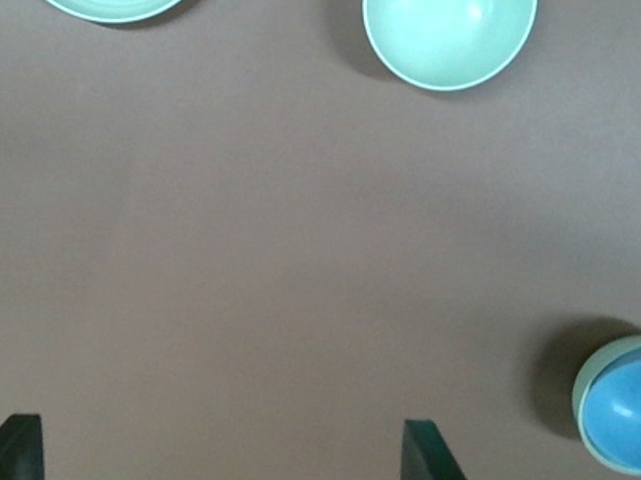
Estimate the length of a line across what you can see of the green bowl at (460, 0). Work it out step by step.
True span ≈ 13.6 cm
Edges: (363, 0), (536, 0)
Apparent span = 536 − 363 = 173 px
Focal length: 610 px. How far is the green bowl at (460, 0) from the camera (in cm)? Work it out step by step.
Depth = focal length × true span ÷ apparent span = 610 × 13.6 ÷ 173 = 48.0 cm
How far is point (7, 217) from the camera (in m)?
0.591
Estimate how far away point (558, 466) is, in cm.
63.0
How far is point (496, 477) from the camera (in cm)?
63.6
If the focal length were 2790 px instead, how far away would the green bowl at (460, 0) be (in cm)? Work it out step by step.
Depth = focal length × true span ÷ apparent span = 2790 × 13.6 ÷ 173 = 219.3 cm
